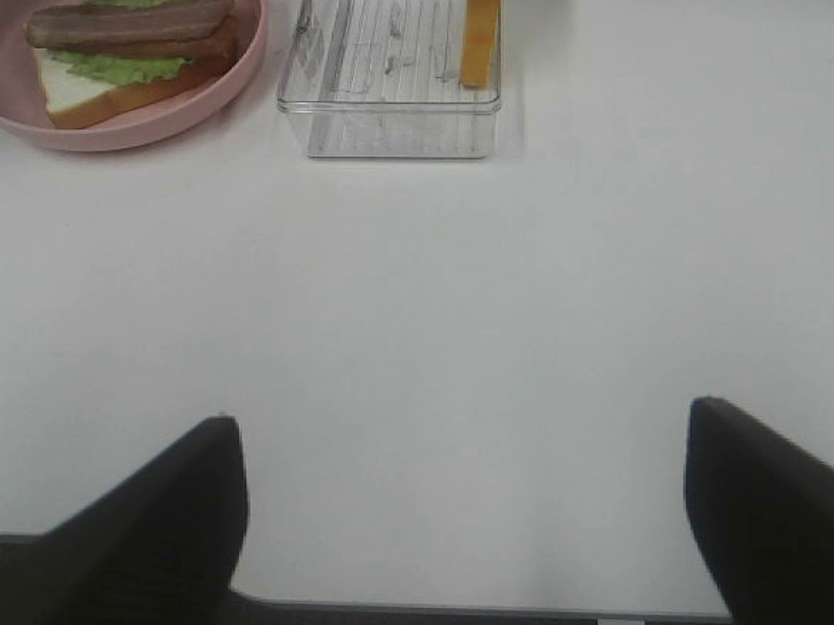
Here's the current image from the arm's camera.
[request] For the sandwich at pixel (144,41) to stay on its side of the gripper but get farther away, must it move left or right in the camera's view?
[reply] Left
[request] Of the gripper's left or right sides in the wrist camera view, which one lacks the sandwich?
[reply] Right
